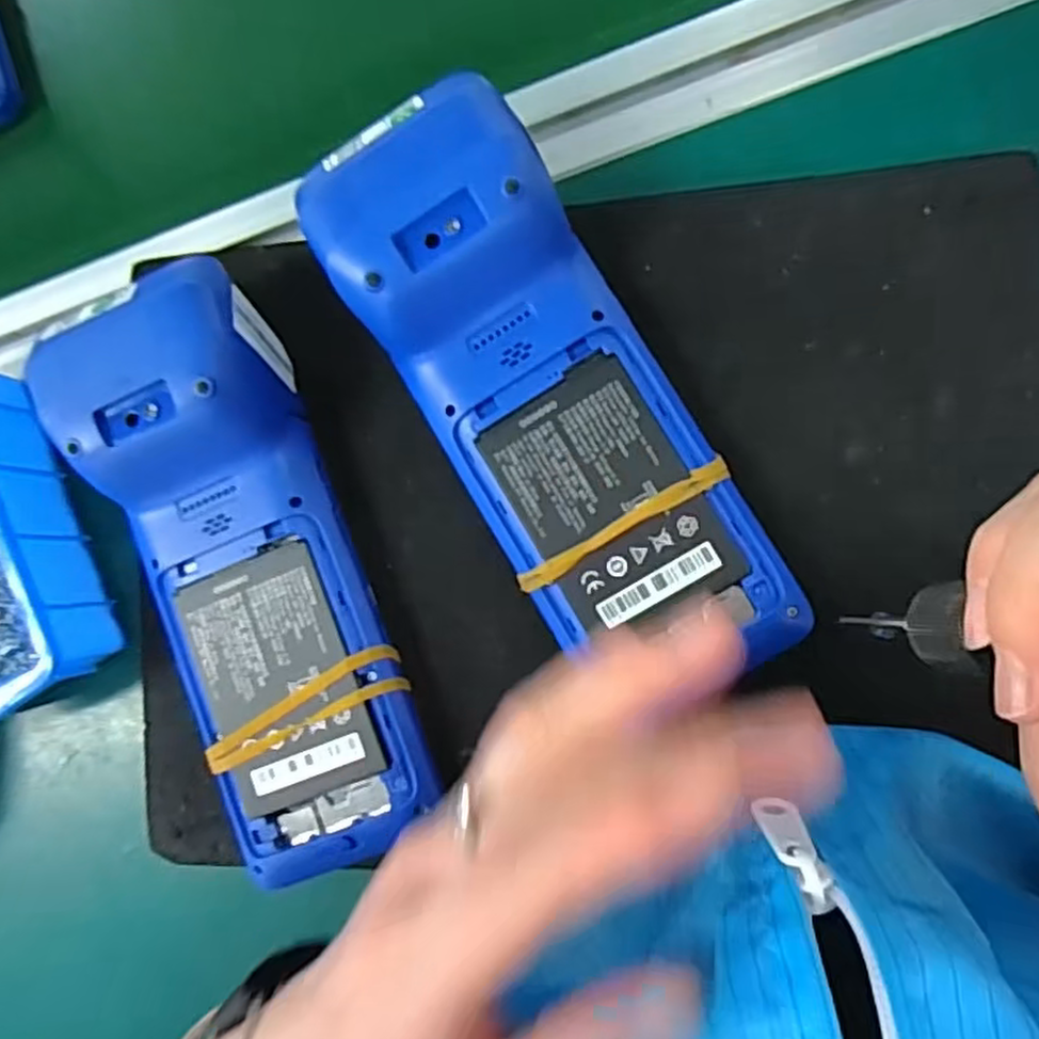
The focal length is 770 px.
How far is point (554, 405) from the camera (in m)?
0.24
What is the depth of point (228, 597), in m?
0.26
